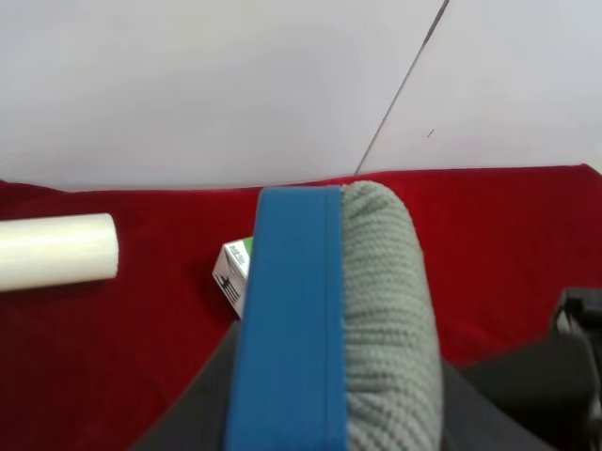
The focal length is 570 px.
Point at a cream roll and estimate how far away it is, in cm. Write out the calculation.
Pixel: (56, 252)
Edge pixels: (55, 217), (60, 284)
Size in pixels = √((60 - 55)² + (284 - 217)²) = 67 px
Actual size ≈ 4.8 cm
Distance = focal length × actual size / size in pixels = 570 × 4.8 / 67 = 40.8 cm
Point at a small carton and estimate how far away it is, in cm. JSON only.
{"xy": [233, 274], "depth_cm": 45.6}
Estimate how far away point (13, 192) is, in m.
0.474
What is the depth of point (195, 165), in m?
0.561
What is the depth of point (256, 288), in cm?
8.9
